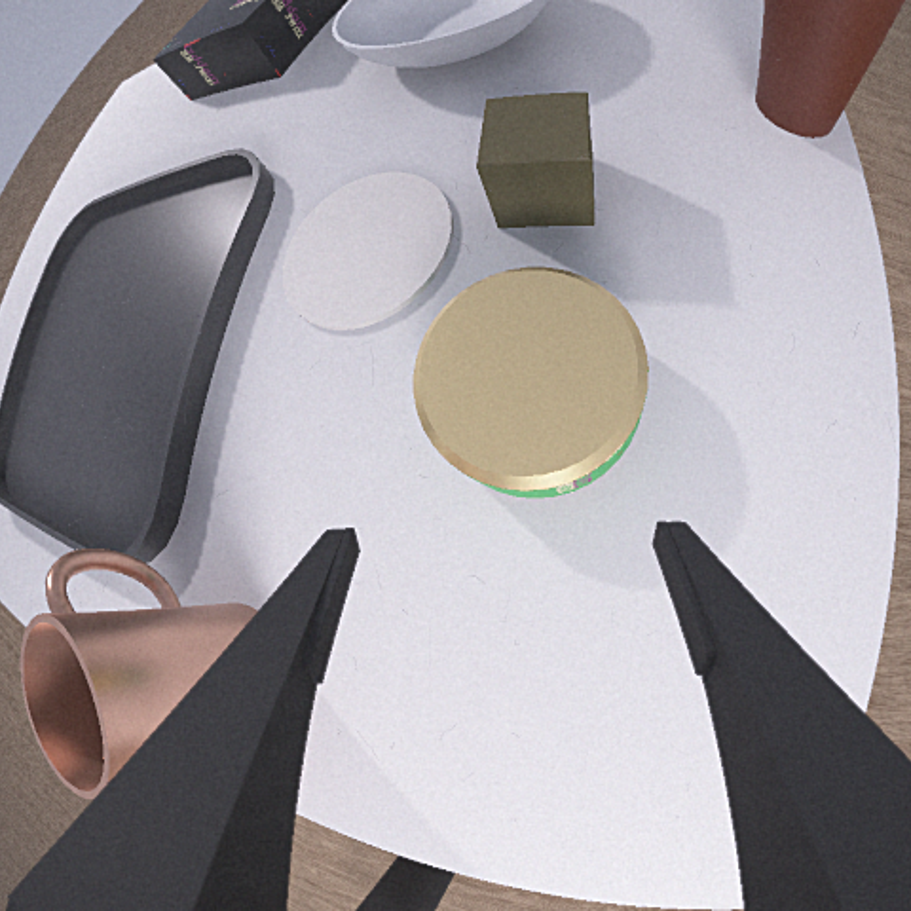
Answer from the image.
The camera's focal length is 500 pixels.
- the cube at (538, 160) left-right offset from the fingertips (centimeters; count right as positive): 1.5
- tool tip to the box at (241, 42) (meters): 0.424
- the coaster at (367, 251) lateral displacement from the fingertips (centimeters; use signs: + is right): -6.7
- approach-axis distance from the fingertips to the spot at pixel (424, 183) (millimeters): 195
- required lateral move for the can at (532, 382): right
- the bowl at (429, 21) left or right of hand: left
